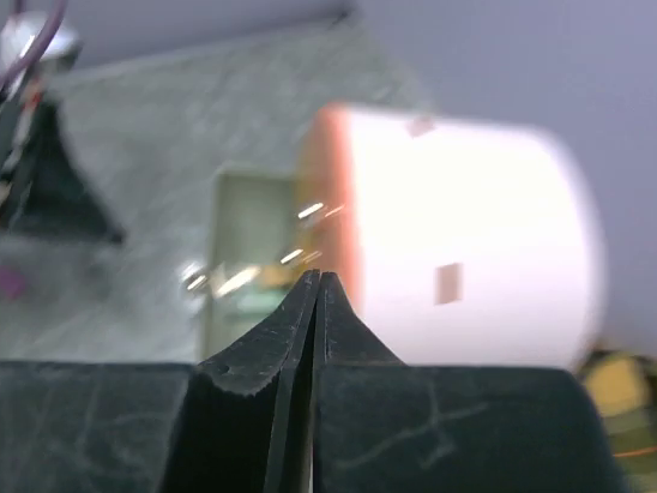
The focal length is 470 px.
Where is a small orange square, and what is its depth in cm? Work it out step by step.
Position in the image: (448, 275)
Edge pixels: (448, 265), (448, 302)
Apparent span = 302 − 265 = 37 px
True span ≈ 2.2 cm
Distance = focal length × true span ÷ apparent span = 470 × 2.2 ÷ 37 = 27.9 cm
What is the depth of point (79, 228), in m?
0.36
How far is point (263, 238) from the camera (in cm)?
50.4
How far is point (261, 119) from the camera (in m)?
0.60
